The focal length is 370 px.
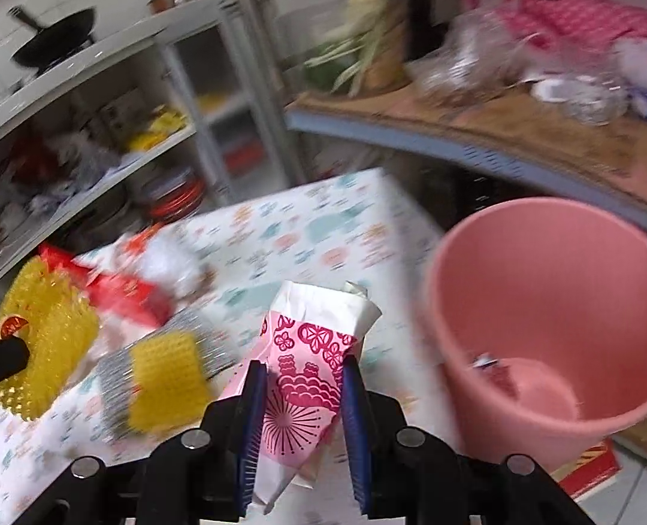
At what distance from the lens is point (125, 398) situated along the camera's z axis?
25.0 cm

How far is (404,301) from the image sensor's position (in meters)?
0.269

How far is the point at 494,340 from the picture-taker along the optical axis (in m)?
0.401

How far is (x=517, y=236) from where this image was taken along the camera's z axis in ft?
1.032

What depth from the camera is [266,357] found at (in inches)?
5.07

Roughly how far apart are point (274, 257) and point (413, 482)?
0.980 ft

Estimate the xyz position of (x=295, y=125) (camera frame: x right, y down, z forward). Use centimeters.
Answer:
(-4.8, -24.2, 61.6)

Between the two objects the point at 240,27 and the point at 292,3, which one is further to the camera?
the point at 292,3

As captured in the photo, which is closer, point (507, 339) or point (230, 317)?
point (230, 317)

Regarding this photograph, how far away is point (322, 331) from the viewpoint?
0.120m

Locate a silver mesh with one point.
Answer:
(120, 383)

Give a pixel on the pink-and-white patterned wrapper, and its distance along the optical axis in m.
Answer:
(308, 382), 0.118 m

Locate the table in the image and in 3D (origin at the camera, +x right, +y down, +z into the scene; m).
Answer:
[348,221], at (0.025, -0.040, 0.356)

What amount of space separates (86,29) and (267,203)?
1.006 meters

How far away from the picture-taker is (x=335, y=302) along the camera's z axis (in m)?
0.123

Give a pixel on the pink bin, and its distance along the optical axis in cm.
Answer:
[561, 322], 34.6 cm

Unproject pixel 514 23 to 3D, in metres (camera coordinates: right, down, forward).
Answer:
(0.298, -0.368, 0.421)

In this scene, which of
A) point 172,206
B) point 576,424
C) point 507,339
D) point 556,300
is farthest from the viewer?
point 172,206

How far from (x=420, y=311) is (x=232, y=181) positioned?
923 millimetres

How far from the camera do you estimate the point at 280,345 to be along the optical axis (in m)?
0.126

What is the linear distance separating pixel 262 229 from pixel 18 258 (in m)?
0.872
